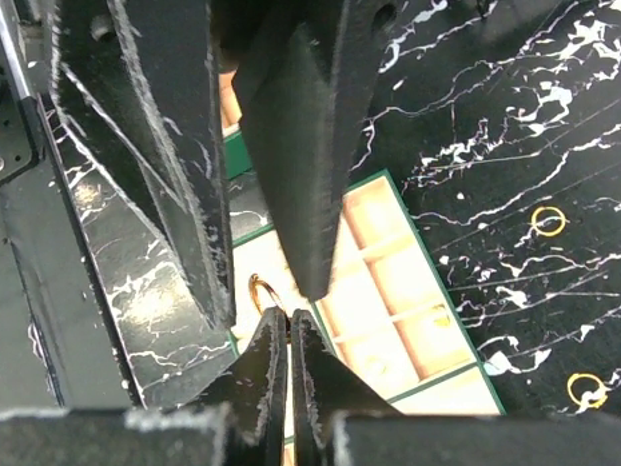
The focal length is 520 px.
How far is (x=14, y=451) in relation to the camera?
0.031 metres

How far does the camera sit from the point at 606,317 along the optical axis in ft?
1.149

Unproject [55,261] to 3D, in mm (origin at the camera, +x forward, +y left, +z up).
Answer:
(444, 221, -24)

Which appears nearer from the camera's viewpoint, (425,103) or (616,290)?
(616,290)

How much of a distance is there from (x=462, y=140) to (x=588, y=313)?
0.149 m

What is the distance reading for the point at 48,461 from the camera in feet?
0.101

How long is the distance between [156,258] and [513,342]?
28.0 centimetres

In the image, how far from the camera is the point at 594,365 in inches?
13.59

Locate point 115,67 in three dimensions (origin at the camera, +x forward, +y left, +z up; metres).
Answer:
(0.126, 0.047, 0.040)

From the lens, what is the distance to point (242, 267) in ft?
1.309

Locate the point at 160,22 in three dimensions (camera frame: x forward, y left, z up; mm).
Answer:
(92, 26, 37)

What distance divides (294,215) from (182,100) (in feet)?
0.146

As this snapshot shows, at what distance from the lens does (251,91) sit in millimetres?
126

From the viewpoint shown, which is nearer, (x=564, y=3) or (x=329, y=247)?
(x=329, y=247)

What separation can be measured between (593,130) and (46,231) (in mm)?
447

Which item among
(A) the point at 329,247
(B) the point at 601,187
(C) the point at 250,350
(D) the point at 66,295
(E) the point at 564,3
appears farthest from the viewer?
(D) the point at 66,295

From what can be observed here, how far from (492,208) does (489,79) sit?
10.1 cm

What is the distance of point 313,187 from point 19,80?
479 mm

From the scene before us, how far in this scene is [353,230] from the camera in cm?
38.9

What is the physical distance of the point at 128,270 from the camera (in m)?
0.431

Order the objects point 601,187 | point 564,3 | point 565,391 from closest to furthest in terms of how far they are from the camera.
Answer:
point 565,391, point 601,187, point 564,3

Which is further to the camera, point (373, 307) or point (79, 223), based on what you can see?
point (79, 223)

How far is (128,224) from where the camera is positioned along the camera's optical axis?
440 mm
